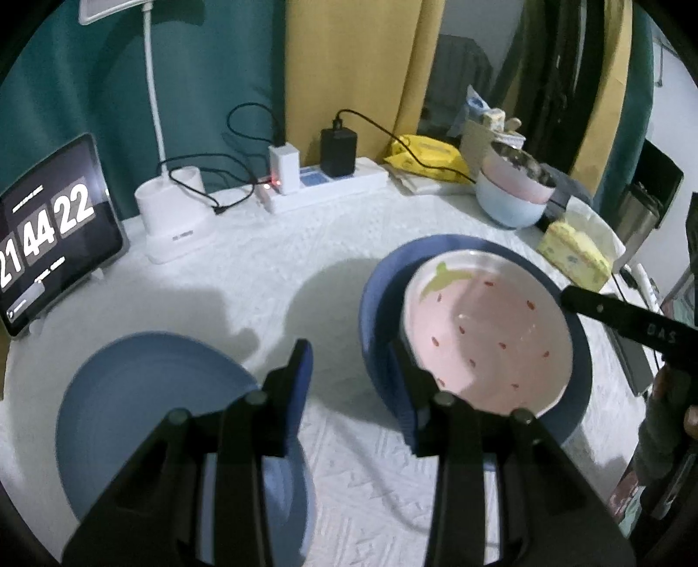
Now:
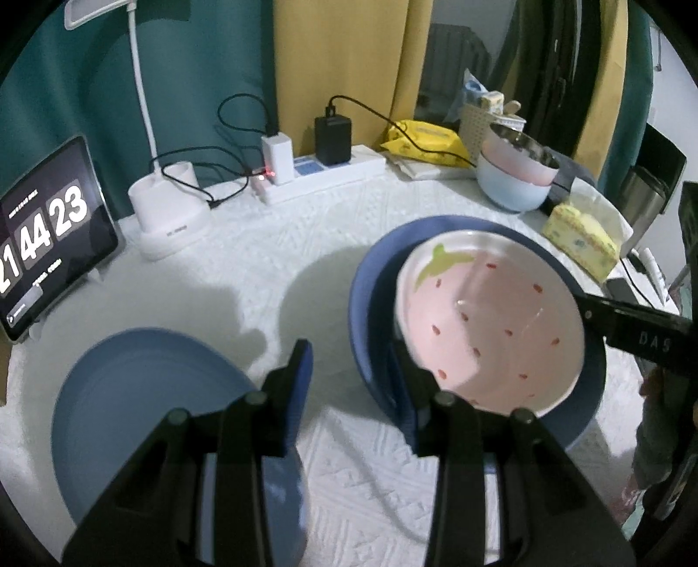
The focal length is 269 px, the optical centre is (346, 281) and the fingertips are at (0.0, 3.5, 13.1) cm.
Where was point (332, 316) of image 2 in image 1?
[339, 326]
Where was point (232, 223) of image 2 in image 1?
[238, 231]
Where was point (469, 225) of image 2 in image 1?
[469, 245]
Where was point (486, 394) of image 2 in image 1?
[481, 402]
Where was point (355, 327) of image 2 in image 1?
[365, 337]
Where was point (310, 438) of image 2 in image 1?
[315, 440]
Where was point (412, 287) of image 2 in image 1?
[417, 301]
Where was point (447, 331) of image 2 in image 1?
[445, 343]
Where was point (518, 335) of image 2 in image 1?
[511, 348]
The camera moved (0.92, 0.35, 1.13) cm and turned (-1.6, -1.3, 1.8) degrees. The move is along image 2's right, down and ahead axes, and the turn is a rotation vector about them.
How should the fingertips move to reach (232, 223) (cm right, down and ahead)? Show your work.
Same point in image 1: (238, 231)
Lens distortion: too large to triangulate
Estimated depth ≈ 29.8 cm
Right of the camera ≈ -13.8 cm
Down from the camera ≈ -7.0 cm
From the fingertips = (right, down, depth) - fingertips = (-13.8, -7.0, 29.8) - (0.0, 3.5, 13.1) = (-13.8, -10.5, 16.7) cm
Would the fingertips close on that exact spot? no
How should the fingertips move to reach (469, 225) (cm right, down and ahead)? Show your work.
Same point in image 1: (469, 245)
Lens distortion: small
With the camera's turn undone = (469, 245) rotated by (1.6, 1.3, -1.8) degrees = (476, 233)
Shift in y = 233 - 225 = 8 px, too small to triangulate
Estimated depth ≈ 18.0 cm
Right of the camera ≈ 9.0 cm
Down from the camera ≈ -4.1 cm
From the fingertips = (right, down, depth) - fingertips = (9.0, -4.1, 18.0) - (0.0, 3.5, 13.1) = (9.0, -7.6, 4.9) cm
Would the fingertips close on that exact spot? no
